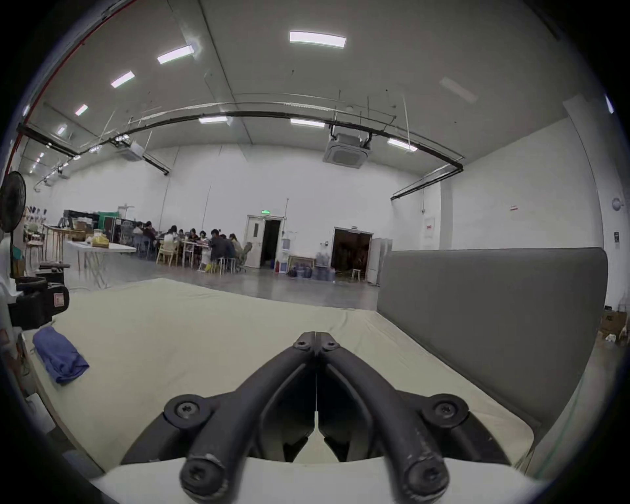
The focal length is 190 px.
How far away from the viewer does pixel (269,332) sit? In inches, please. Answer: I'd say 33.0 in.
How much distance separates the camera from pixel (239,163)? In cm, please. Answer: About 694.8 cm from the camera.
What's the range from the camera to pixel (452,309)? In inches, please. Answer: About 25.0 in from the camera.
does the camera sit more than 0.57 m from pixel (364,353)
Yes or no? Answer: Yes.
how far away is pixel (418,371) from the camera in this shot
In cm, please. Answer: 57.0 cm or so.
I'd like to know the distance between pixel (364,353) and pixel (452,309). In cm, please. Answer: About 43.9 cm.
